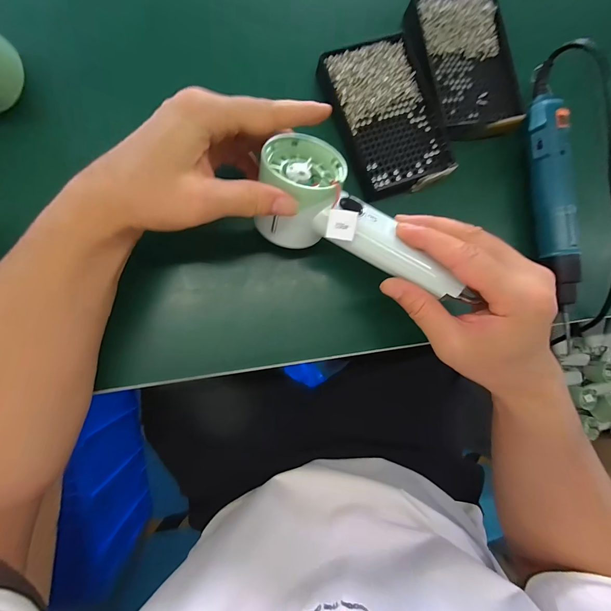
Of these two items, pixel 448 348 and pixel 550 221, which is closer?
pixel 448 348

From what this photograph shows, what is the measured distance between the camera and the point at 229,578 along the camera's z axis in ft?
0.724

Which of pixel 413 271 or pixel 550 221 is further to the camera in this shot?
pixel 550 221

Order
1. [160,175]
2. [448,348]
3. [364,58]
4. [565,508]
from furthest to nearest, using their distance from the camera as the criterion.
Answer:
[364,58]
[565,508]
[448,348]
[160,175]

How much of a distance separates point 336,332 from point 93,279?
0.191m

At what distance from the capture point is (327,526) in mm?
283

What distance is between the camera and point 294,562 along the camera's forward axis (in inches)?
9.78

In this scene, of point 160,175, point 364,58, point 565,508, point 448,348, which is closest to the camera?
point 160,175

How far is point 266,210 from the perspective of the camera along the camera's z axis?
0.202 meters

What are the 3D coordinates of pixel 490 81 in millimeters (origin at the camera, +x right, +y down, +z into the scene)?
(185, -223, 301)

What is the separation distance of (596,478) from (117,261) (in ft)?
1.336

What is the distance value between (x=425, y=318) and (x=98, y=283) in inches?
8.86

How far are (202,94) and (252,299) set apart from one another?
0.496 ft

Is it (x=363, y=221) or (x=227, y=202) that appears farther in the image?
(x=363, y=221)

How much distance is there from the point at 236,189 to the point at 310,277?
0.111 m

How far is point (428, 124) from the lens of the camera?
0.950 ft

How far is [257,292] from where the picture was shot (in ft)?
0.888

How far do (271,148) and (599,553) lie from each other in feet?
1.296

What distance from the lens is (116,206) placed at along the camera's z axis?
0.180m

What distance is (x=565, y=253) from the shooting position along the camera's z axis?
284 mm

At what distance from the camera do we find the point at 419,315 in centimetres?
21.9

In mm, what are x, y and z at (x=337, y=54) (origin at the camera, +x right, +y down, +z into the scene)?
(30, -228, 275)

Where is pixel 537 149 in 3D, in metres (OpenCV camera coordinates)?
(0.224, -0.150, 0.291)
